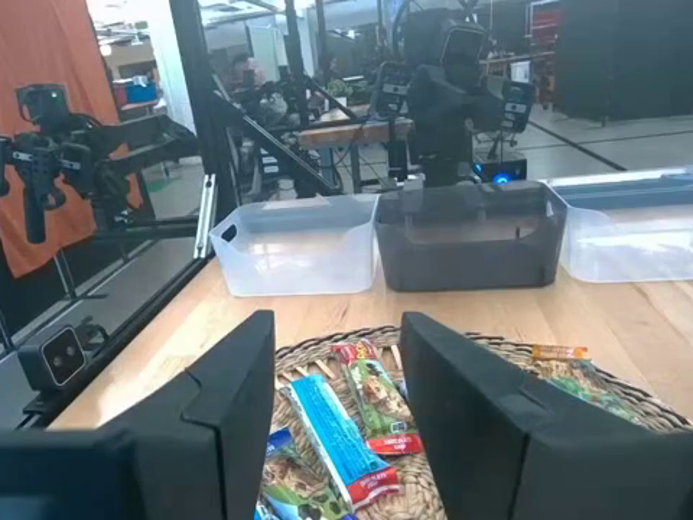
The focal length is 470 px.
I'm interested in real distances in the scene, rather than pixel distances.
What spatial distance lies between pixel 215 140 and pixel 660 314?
0.621 meters

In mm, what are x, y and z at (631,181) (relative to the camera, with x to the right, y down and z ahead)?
(404, -113, 701)

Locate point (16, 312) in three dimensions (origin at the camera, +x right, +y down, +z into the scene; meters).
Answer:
(-1.707, 0.273, 2.223)

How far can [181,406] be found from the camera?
0.198ft

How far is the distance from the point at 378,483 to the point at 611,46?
5.565 meters

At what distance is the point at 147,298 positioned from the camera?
57.6cm

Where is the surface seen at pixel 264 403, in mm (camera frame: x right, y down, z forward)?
(-16, 27, 86)

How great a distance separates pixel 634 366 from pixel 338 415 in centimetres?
22.8

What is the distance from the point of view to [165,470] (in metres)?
0.040

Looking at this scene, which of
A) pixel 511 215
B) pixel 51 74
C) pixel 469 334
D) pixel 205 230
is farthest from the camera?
pixel 51 74

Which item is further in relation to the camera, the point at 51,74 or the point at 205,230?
the point at 51,74

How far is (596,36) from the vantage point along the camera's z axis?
15.411 feet

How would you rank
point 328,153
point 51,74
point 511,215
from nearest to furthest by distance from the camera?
1. point 511,215
2. point 328,153
3. point 51,74

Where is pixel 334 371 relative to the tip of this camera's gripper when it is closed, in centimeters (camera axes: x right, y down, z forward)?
(-1.0, 7.2, 26.5)

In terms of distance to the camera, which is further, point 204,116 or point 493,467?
point 204,116

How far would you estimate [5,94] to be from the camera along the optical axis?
217.3 cm

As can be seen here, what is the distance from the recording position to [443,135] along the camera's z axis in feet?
2.130

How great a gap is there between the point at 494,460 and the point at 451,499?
0.021 metres

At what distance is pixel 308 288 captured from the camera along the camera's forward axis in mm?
536

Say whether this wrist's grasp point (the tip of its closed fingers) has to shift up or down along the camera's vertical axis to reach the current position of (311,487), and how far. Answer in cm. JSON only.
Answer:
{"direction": "down", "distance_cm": 11.6}

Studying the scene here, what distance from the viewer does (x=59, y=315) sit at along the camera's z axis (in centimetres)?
244.3

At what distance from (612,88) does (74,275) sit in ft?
16.904

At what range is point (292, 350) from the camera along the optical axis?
418mm

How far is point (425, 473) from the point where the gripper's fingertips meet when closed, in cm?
20.2

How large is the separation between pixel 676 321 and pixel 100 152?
82.8 cm

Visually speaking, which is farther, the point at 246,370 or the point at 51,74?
the point at 51,74

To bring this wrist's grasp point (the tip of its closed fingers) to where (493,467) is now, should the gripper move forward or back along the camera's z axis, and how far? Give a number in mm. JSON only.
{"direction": "back", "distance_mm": 39}
